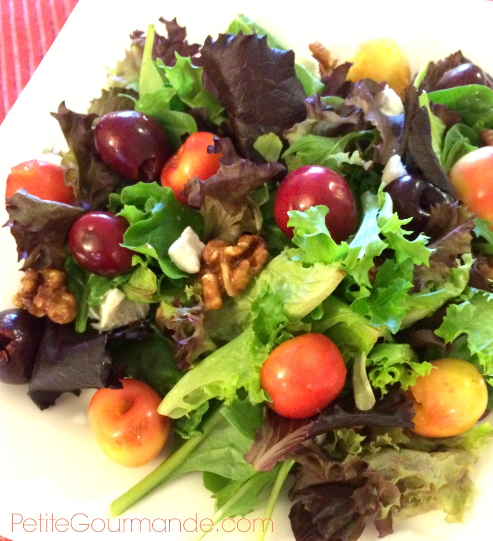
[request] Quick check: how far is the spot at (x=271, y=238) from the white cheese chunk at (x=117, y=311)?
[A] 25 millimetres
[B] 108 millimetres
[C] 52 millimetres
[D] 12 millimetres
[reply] [C] 52 millimetres
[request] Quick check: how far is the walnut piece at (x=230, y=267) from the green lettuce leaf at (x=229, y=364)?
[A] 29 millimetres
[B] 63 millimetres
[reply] [A] 29 millimetres
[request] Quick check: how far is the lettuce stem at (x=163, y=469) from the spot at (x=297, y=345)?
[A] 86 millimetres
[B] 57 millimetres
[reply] [B] 57 millimetres
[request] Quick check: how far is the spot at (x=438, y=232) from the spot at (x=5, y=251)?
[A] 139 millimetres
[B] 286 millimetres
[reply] [A] 139 millimetres
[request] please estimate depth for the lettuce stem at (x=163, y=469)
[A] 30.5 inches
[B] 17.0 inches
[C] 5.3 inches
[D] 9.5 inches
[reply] [D] 9.5 inches
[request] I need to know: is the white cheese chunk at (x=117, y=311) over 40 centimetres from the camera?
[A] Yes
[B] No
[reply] [B] No
